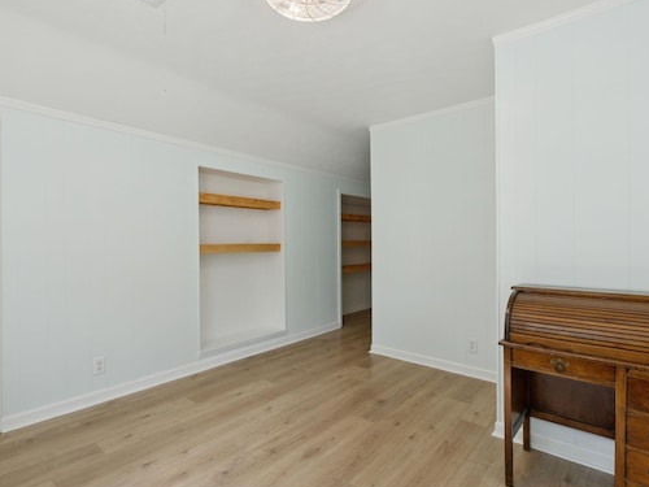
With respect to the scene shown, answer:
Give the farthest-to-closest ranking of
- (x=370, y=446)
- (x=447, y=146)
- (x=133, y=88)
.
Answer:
(x=447, y=146) > (x=133, y=88) > (x=370, y=446)

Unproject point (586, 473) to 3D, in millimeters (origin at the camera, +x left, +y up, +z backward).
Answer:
(-1417, -1247, -1899)

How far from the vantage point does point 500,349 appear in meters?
2.36

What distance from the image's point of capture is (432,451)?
2.10m

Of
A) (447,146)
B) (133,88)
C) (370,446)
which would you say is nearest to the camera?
(370,446)

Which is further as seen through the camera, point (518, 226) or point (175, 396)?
point (175, 396)

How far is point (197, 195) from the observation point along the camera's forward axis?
3.47 meters

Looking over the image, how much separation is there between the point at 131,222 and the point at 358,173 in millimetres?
3296

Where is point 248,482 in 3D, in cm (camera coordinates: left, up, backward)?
(40, -126, -184)

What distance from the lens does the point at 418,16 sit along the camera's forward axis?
6.60ft

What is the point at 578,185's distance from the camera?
199cm

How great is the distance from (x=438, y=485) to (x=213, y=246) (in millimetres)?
2844

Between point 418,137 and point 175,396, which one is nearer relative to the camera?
point 175,396

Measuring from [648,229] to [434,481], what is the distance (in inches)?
67.7

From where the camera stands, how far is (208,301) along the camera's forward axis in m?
4.00

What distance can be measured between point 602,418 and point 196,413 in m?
2.57

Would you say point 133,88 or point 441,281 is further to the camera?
point 441,281

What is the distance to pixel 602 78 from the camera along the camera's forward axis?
192 centimetres

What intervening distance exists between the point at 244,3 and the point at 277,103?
53.1 inches

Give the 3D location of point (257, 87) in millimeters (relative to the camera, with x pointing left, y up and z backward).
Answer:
(559, 1295, -2880)

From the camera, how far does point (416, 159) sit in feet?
11.7

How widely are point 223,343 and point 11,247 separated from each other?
6.80 feet

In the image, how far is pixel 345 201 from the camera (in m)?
5.95
